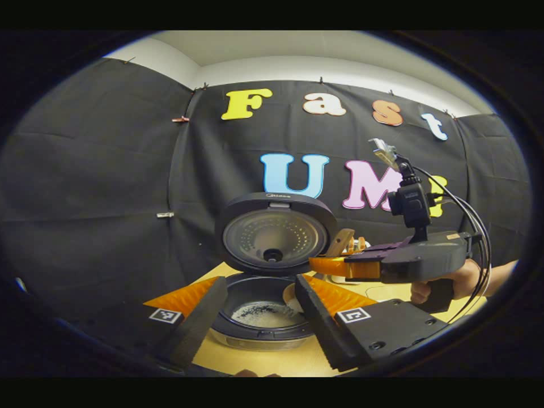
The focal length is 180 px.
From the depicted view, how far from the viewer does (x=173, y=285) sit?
39.12 inches

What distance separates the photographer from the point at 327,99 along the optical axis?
83.0 cm

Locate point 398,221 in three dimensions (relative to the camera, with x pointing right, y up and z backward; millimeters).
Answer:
(677, -100, -792)

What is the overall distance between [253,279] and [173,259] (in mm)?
884

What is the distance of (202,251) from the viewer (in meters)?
1.007

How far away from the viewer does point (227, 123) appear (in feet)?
3.043

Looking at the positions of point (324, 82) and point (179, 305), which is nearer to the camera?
point (179, 305)

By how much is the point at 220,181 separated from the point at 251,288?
0.697 m

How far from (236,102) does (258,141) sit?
0.343m

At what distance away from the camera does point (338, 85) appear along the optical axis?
803 mm

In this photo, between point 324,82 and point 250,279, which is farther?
point 324,82

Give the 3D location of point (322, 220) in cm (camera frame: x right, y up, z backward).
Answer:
(9.0, -3.3, -30.8)

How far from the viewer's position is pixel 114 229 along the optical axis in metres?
0.619

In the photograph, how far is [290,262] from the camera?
1.314 feet

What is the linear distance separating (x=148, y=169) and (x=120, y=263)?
59.8 cm

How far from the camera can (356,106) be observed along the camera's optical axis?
2.601 feet

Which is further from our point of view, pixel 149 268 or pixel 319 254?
pixel 149 268
